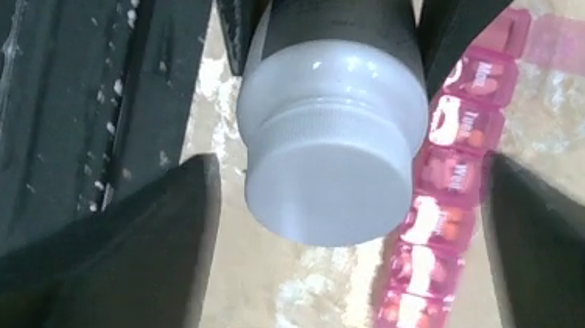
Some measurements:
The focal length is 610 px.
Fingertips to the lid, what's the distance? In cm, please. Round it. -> 1 cm
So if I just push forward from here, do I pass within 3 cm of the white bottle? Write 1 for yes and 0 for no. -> 1
